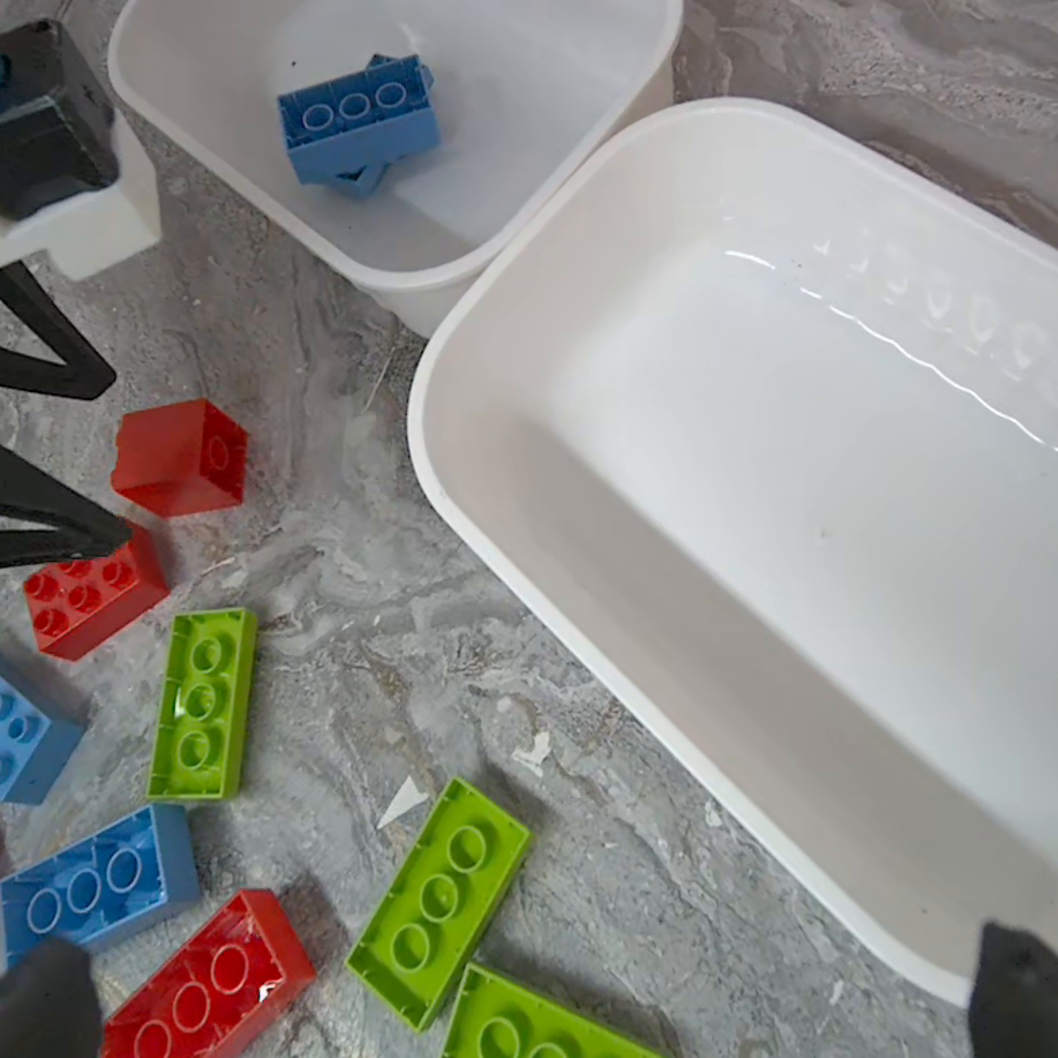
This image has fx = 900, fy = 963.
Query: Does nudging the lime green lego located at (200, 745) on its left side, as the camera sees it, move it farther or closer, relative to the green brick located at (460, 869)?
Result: closer
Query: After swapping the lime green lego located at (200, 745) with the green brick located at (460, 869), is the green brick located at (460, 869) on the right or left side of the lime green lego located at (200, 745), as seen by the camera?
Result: left
